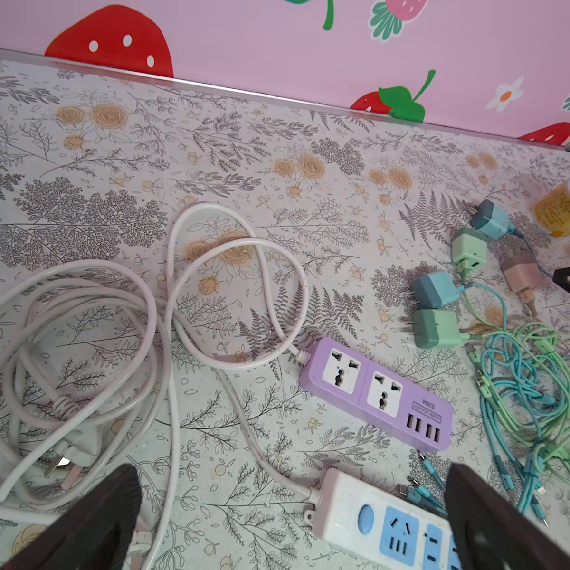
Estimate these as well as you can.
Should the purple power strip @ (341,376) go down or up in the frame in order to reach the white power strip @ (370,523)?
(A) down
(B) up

A

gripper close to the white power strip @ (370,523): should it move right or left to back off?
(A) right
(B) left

B

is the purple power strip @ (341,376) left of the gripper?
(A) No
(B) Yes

A

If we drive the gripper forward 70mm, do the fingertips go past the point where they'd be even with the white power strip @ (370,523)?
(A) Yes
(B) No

B

